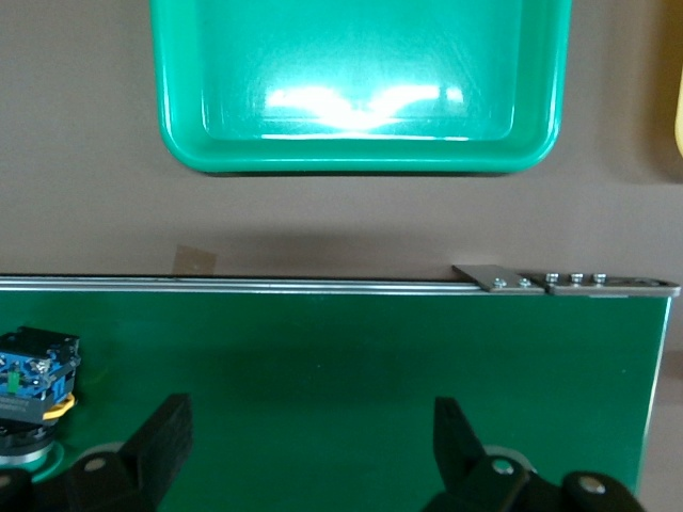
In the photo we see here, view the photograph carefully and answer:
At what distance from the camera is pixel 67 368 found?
22.4cm

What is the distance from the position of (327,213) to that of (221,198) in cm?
7.5

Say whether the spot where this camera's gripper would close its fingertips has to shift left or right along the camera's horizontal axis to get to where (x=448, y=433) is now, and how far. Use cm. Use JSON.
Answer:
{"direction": "right", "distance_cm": 4.3}

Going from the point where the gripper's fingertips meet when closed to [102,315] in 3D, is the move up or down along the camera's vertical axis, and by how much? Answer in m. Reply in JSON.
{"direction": "up", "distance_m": 0.028}

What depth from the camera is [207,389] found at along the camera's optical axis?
0.786ft

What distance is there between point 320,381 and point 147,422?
12.4cm

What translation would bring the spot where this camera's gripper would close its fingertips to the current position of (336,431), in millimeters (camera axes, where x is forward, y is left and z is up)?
(83, -6, -44)

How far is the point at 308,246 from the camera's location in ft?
0.97

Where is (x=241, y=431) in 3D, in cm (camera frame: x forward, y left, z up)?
(24.5, 6.1, -10.4)

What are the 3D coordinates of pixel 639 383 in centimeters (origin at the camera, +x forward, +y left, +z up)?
(24.7, -17.9, -7.6)

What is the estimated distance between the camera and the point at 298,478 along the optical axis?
25.2cm

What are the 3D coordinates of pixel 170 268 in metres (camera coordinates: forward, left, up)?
(0.298, 0.126, -0.008)

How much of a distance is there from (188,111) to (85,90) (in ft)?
0.25

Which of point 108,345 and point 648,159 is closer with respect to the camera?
point 108,345

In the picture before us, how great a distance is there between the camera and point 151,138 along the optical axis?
28.1cm

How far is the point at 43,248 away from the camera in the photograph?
29.4cm

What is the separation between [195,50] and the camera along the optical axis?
26.7cm

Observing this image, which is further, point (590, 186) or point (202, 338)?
point (590, 186)

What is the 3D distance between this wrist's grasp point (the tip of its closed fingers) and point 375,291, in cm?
8.5

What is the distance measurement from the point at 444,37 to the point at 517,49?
0.162 ft

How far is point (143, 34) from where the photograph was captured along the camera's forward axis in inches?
10.54

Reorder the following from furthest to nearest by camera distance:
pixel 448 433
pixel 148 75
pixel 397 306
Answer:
pixel 148 75 → pixel 397 306 → pixel 448 433

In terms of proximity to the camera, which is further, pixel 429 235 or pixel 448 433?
pixel 429 235

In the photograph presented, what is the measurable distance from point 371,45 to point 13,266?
0.30 m

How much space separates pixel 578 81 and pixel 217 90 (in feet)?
0.80

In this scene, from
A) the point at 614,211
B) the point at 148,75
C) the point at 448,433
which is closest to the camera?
the point at 448,433

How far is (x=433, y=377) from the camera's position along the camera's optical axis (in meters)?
0.24
